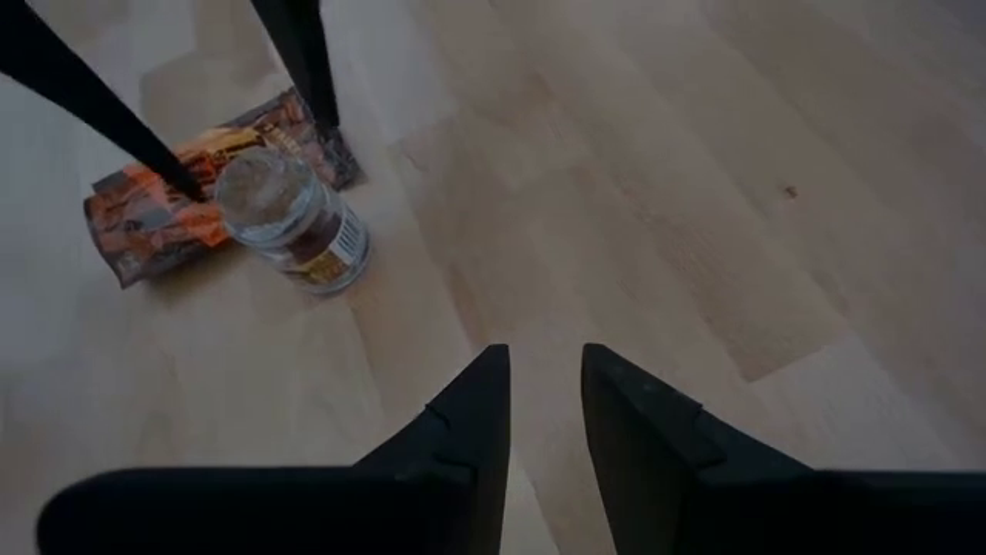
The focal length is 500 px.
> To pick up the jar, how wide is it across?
Edge to edge, the jar spans 36 mm.
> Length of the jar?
At full length, the jar measures close to 68 mm.
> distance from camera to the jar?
The z-distance from the camera to the jar is 182 mm.
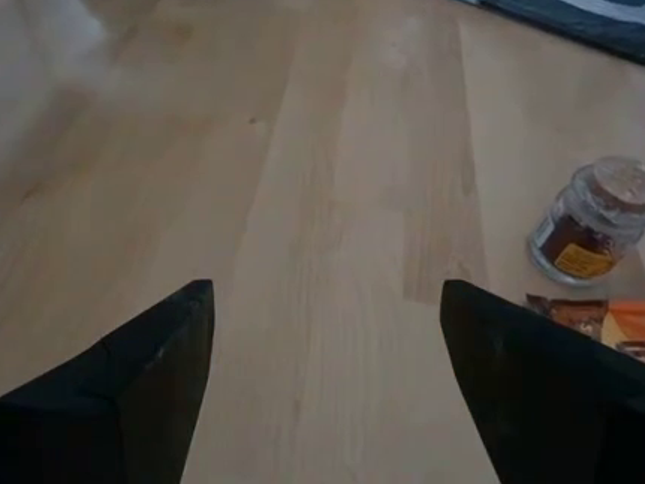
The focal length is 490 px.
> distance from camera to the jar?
The z-distance from the camera to the jar is 211 mm.
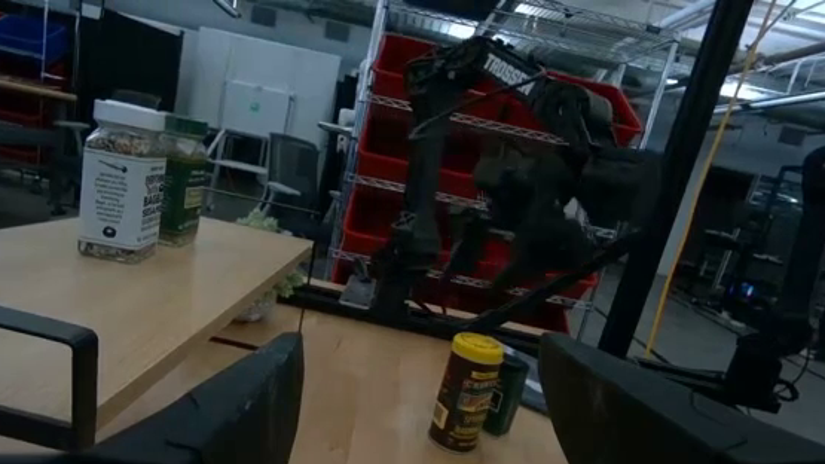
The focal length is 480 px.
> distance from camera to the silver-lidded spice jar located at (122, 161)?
The z-distance from the camera to the silver-lidded spice jar located at (122, 161) is 317 mm.
